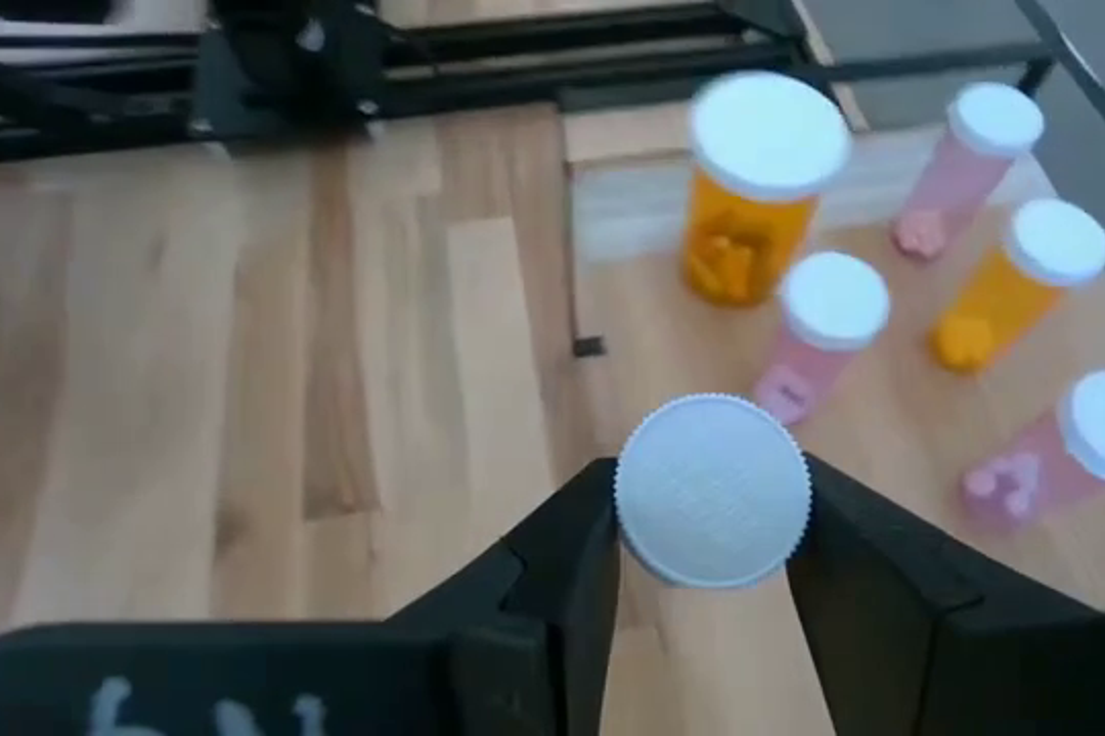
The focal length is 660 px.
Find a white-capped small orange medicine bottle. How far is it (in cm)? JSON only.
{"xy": [713, 491], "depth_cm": 8.6}
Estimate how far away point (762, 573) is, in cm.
8.4
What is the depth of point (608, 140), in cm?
47.7
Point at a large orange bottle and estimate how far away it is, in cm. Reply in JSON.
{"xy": [760, 189], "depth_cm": 18.2}
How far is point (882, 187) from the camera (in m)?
0.268
